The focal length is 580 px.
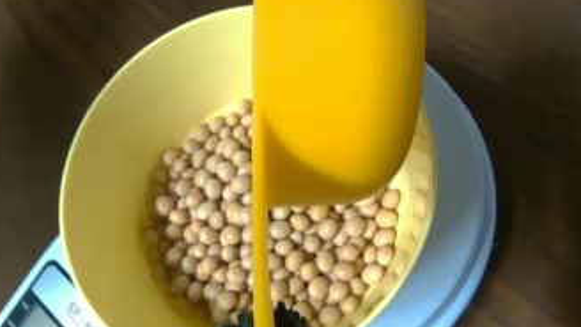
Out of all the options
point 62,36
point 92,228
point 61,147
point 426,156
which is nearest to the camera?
point 426,156

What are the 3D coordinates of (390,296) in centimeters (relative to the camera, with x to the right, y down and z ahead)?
(2.6, 3.4, 15.1)

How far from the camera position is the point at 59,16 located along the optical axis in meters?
0.337

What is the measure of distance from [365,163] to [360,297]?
0.094 m

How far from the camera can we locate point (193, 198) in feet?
0.690

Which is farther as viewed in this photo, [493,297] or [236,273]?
[493,297]

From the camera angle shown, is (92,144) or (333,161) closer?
(333,161)

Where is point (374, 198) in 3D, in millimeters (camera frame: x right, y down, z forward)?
(28, 12, 196)

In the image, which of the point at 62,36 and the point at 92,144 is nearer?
the point at 92,144

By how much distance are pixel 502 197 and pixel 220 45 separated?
0.128m

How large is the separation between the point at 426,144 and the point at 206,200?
84 millimetres

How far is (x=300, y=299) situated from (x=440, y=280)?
0.047 metres

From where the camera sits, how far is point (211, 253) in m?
0.201

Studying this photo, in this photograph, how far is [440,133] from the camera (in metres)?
0.209

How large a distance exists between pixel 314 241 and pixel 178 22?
172 mm

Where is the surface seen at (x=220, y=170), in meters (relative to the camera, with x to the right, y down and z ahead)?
(-0.026, 0.003, 0.211)

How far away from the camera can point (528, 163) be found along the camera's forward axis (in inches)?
9.45

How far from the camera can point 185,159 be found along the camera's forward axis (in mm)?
219

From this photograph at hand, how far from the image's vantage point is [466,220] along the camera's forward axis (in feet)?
0.655

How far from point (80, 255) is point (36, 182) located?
13.6 cm

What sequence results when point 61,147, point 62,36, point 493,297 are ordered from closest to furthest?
1. point 493,297
2. point 61,147
3. point 62,36

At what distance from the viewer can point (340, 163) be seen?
105 millimetres

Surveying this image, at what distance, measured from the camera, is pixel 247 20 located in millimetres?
195
